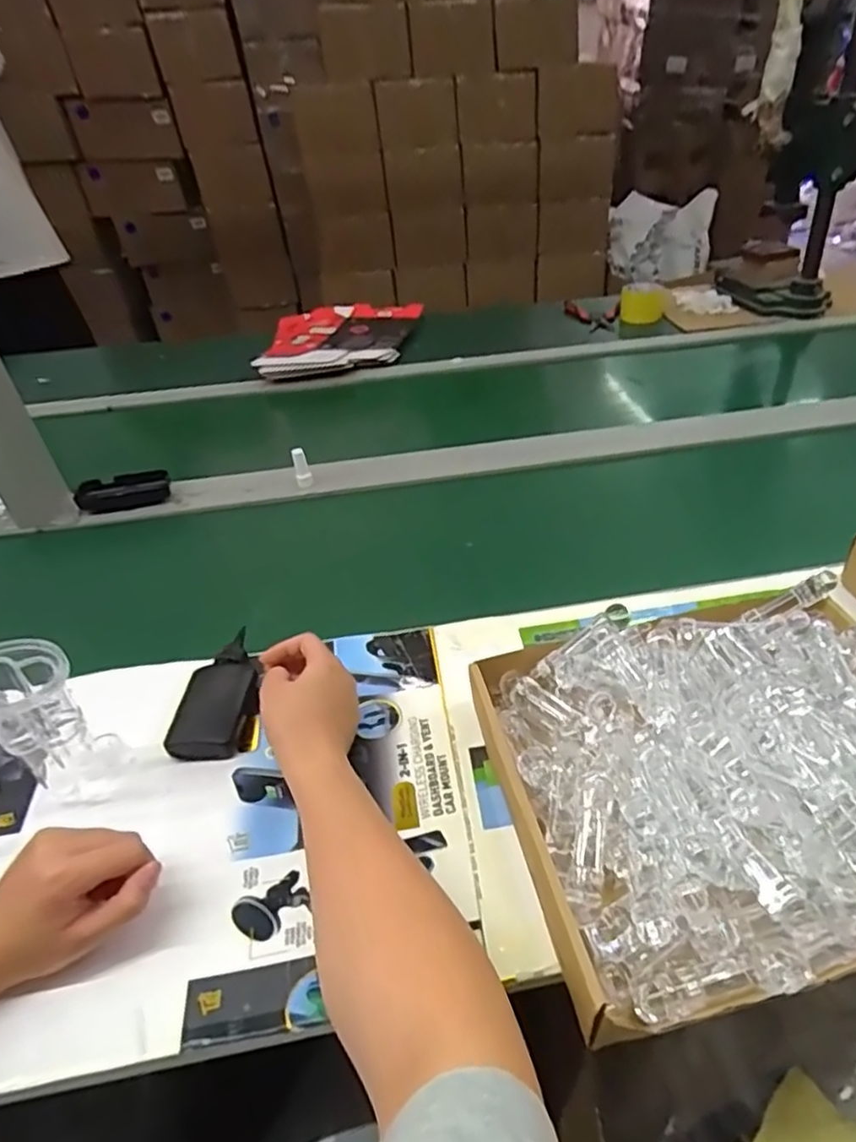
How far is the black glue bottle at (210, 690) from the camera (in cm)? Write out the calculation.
Edge pixels: (244, 627), (189, 762)
Actual span ≈ 12.7 cm
Span in the image = √((244 - 189)² + (762 - 627)²) = 146 px
Focal length ≈ 670 px
Distance from the camera = focal length × actual span / span in the image = 670 × 12.7 / 146 = 58.3 cm
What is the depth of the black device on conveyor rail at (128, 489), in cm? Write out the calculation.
Edge pixels: (74, 499), (170, 486)
Actual span ≈ 12.7 cm
Span in the image = √((170 - 74)² + (499 - 486)²) = 97 px
Distance from the camera = focal length × actual span / span in the image = 670 × 12.7 / 97 = 87.7 cm
